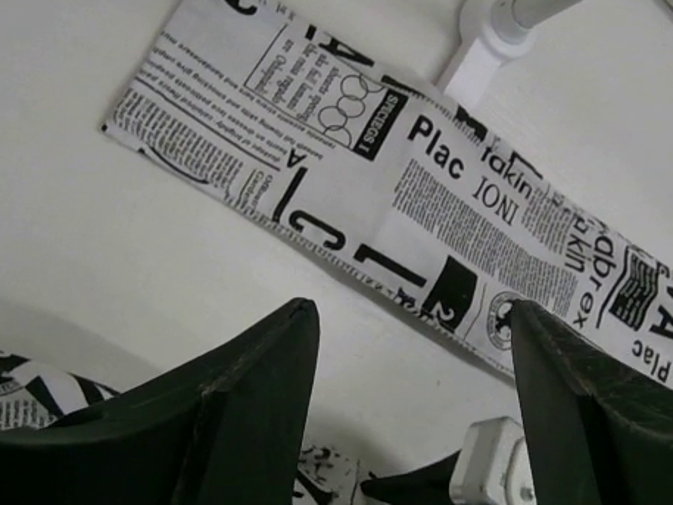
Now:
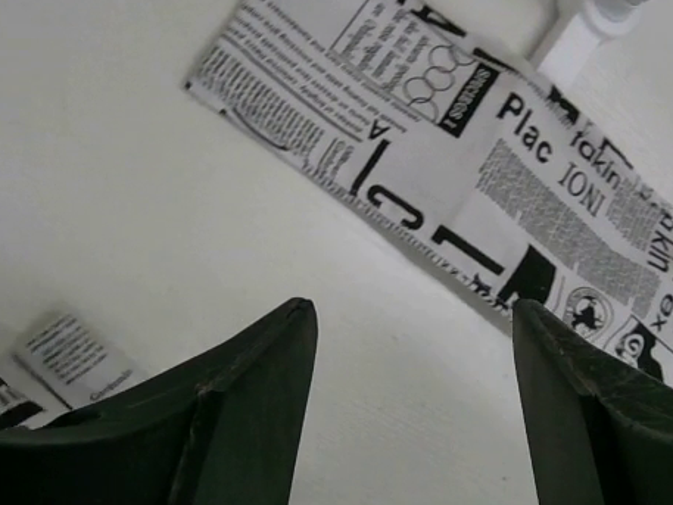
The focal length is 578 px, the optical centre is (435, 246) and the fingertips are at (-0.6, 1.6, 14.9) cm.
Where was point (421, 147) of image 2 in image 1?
[338, 172]
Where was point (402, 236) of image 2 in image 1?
[326, 257]
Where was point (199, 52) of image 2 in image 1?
[113, 95]
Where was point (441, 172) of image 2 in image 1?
[358, 194]
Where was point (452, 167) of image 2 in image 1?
[369, 188]
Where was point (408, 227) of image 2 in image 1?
[331, 248]
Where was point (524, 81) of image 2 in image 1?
[432, 104]
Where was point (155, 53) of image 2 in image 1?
[69, 98]
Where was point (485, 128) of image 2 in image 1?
[397, 150]
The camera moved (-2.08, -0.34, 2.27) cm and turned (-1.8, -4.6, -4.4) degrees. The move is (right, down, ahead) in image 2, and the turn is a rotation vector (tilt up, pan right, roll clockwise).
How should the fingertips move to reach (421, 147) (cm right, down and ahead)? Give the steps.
In image 1: (338, 172)
Lens distortion: small
Corrected for the turn = (338, 172) rotated by (1.8, 4.6, 4.4) degrees = (391, 149)
Disparity in x = 391 - 421 = -30 px
Pixels from centre = 391 - 435 = -44 px
Depth = (focal length * move right - pixels from centre * move ahead) / disparity = (578 * (-2.08) - (-44) * 2.27) / (-30) = (-1202.24 - (-99.88)) / (-30) = -1102.36 / (-30) = 36.7 cm
Right of the camera = (x - centre x) * depth / focal length = (421 - 435) * 36.7 / 578 = -0.9 cm
Down from the camera = (y - centre y) * depth / focal length = (147 - 246) * 36.7 / 578 = -6.3 cm
Offset = (right, down, depth) - fingertips = (-0.9, -6.3, 36.7) - (-0.6, 1.6, 14.9) = (-0.3, -7.9, 21.8) cm
Is that point where the fingertips would close? no
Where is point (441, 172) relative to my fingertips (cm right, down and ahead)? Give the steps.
In image 1: (358, 194)
Lens distortion: small
Corrected for the turn = (358, 194) rotated by (1.8, 4.6, 4.4) degrees = (409, 172)
Disparity in x = 409 - 441 = -32 px
Pixels from centre = 409 - 435 = -26 px
Depth = (focal length * move right - pixels from centre * move ahead) / disparity = (578 * (-2.08) - (-26) * 2.27) / (-32) = (-1202.24 - (-59.02)) / (-32) = -1143.22 / (-32) = 35.7 cm
Right of the camera = (x - centre x) * depth / focal length = (441 - 435) * 35.7 / 578 = 0.4 cm
Down from the camera = (y - centre y) * depth / focal length = (172 - 246) * 35.7 / 578 = -4.6 cm
Offset = (right, down, depth) - fingertips = (0.4, -4.6, 35.7) - (-0.6, 1.6, 14.9) = (1.0, -6.2, 20.8) cm
Is that point where the fingertips would close? no
